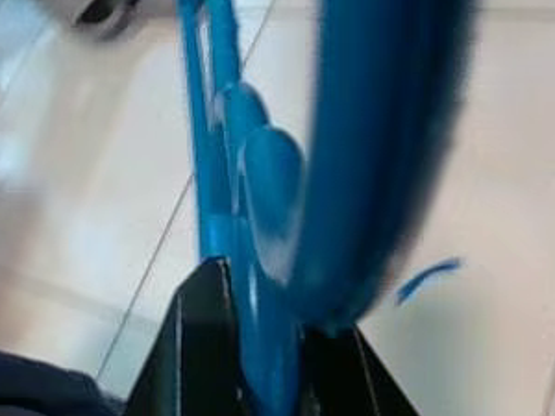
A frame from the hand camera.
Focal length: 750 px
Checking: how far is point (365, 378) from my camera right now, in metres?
0.076
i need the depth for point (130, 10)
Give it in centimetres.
139.9
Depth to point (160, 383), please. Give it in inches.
2.9
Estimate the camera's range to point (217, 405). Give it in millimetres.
70
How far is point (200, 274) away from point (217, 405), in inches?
0.7
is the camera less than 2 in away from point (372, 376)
No.
